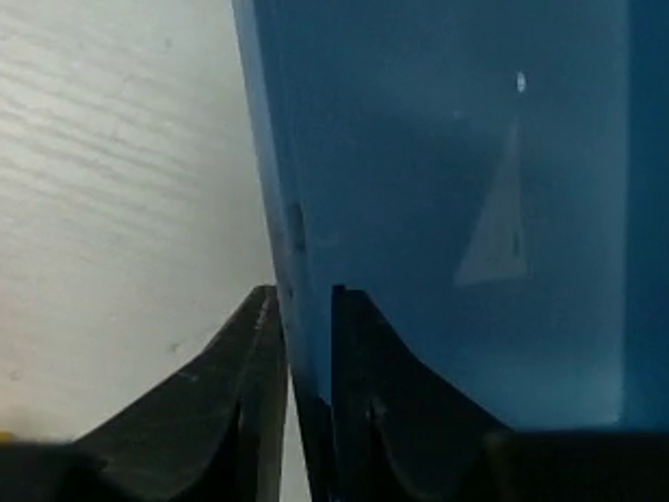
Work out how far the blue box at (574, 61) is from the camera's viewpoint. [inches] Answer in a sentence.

Seen from the camera, the blue box at (574, 61) lies at a depth of 7 in.

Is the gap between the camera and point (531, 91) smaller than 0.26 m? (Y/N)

Y

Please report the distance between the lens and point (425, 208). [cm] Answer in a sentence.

From the lens, point (425, 208) is about 17 cm away.

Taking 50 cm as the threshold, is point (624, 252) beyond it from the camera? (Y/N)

N

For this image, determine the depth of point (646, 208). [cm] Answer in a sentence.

The estimated depth of point (646, 208) from the camera is 18 cm.

